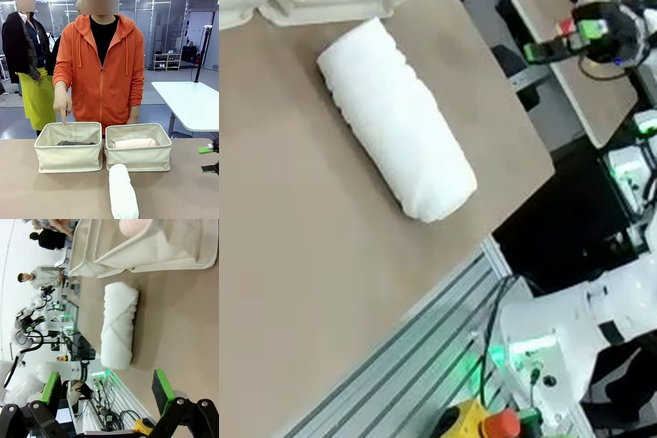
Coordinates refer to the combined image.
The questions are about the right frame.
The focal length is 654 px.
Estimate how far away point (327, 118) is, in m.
0.646
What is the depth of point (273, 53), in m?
0.621
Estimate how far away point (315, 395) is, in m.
0.502
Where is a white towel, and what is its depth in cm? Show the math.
Location: (396, 118)
Edges: (343, 37), (454, 210)
Size in pixels = sqrt((454 - 343)^2 + (210 - 37)^2) = 206 px
True size ≈ 20.5 cm
Depth = focal length * true size / size in pixels = 654 * 20.5 / 206 = 65.1 cm
